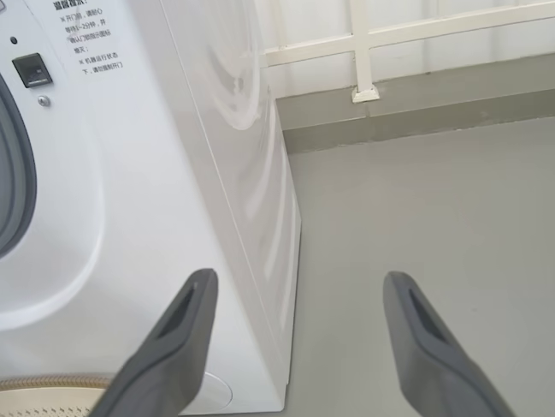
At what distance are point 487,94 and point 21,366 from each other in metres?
1.045

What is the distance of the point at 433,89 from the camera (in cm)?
108.4

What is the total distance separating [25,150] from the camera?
0.350 meters

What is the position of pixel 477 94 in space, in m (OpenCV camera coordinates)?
(0.480, -0.271, 1.004)

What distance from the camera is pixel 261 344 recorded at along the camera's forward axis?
0.454 m

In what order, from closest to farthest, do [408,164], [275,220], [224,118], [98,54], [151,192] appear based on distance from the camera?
1. [98,54]
2. [151,192]
3. [224,118]
4. [275,220]
5. [408,164]

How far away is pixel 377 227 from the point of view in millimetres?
802

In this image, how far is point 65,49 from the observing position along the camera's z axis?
281 millimetres

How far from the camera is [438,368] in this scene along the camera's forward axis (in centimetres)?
7.9

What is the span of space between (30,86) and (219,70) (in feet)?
0.537

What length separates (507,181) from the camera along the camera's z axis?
2.706 ft

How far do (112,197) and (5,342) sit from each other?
0.266m

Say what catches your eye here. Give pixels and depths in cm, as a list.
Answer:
- upright post (356,1): 98.6 cm

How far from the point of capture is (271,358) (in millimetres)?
483

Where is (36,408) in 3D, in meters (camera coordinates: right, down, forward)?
(-0.294, 0.244, 0.515)

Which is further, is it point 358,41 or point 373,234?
point 358,41

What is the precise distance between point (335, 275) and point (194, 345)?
64.9cm

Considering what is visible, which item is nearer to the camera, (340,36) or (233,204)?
(233,204)
